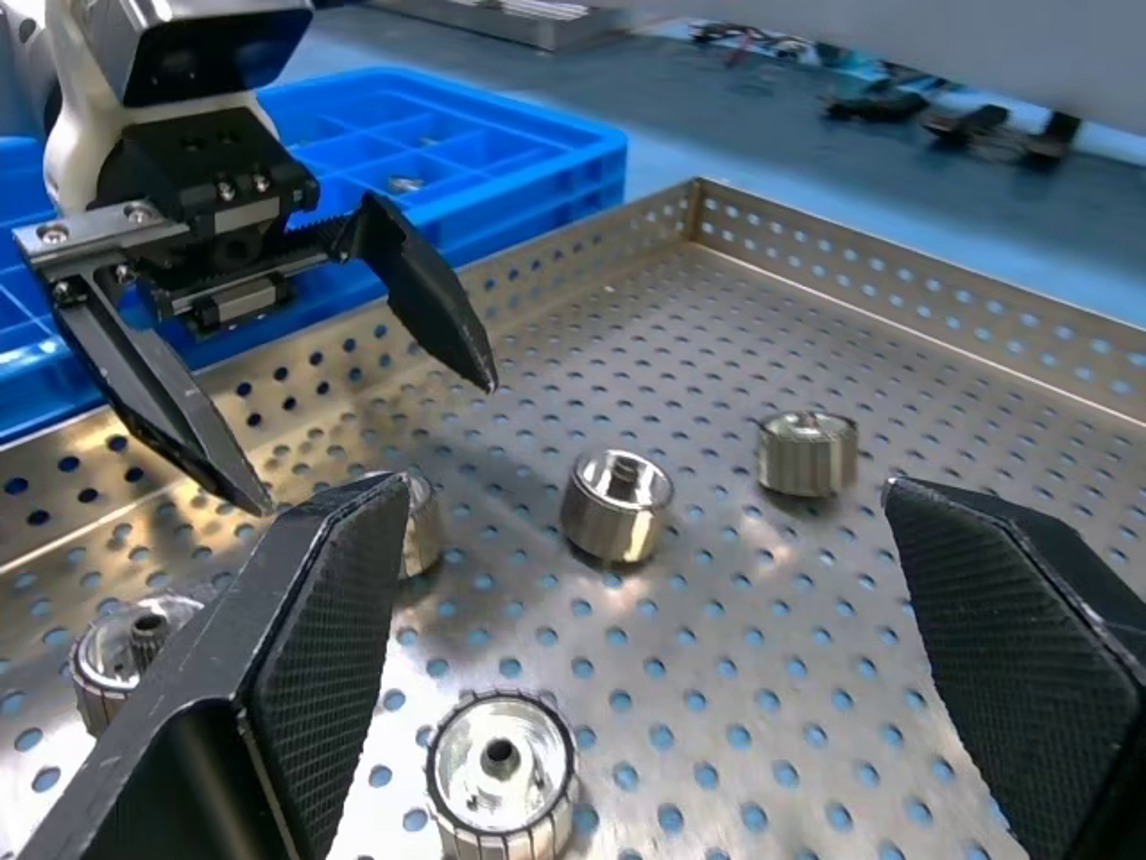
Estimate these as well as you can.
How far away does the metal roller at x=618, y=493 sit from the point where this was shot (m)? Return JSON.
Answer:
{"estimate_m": 0.230}
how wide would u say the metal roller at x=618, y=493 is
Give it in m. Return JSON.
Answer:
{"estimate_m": 0.032}
